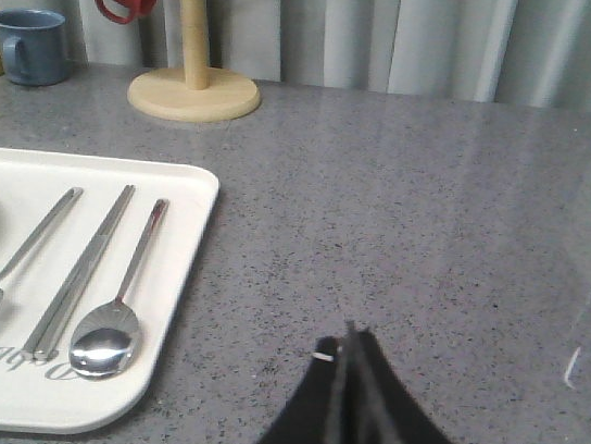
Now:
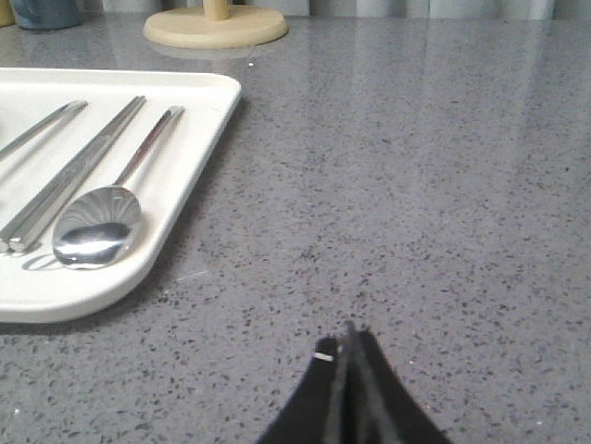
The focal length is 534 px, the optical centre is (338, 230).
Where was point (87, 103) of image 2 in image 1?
[83, 190]
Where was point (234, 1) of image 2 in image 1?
[212, 63]
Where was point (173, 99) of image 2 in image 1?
[159, 190]
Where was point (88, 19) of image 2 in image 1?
[73, 72]
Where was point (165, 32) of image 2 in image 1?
[149, 102]
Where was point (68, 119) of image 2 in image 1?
[68, 209]
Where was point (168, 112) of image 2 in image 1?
[156, 208]
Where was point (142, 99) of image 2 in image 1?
[132, 189]
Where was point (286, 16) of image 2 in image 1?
[259, 83]
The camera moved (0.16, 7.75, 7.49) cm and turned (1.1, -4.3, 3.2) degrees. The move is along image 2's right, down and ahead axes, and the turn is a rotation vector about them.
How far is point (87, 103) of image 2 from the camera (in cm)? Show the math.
Same point in image 1: (83, 190)
Lens distortion: small
With the camera's turn undone = (83, 190) rotated by (-1.1, 4.3, -3.2) degrees = (129, 214)
Disparity in y = 214 - 103 = 111 px
Pixels from centre = 214 - 230 = -16 px
Depth = (focal length × move down - pixels from centre × move ahead) / disparity = (534 × 7.75 - (-16) × 7.49) / 111 = (4138.5 - (-119.84)) / 111 = 4258.34 / 111 = 38.4 cm
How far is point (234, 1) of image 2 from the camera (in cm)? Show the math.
Same point in image 1: (212, 63)
Lens distortion: small
With the camera's turn undone = (212, 63) rotated by (-1.1, 4.3, -3.2) degrees = (246, 83)
Disparity in y = 83 - 1 = 82 px
Pixels from centre = 83 - 230 = -147 px
Depth = (focal length × move down - pixels from centre × move ahead) / disparity = (534 × 7.75 - (-147) × 7.49) / 82 = (4138.5 - (-1101.03)) / 82 = 5239.53 / 82 = 63.9 cm
